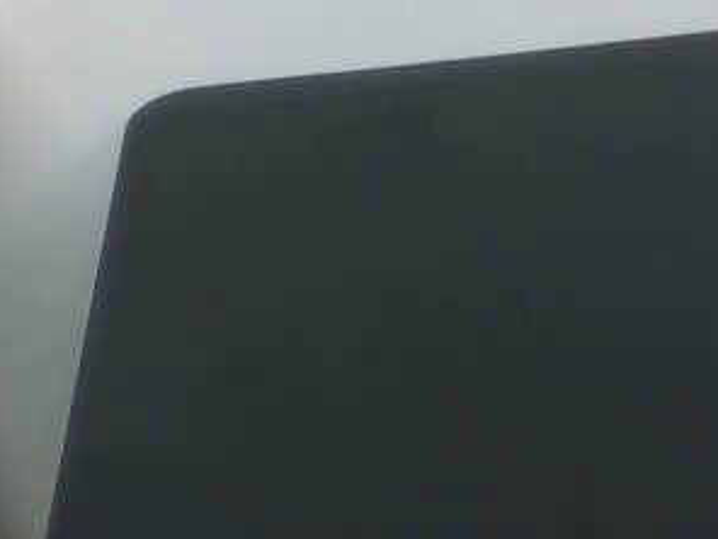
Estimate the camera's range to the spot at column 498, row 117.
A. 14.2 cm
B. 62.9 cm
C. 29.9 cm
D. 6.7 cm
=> B
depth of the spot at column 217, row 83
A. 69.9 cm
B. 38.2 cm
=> A
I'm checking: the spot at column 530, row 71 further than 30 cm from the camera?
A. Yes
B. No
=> A
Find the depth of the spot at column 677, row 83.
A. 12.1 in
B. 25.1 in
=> B
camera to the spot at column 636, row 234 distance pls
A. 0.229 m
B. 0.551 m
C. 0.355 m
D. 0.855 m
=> B
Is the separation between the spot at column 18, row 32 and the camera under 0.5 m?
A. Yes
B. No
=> B
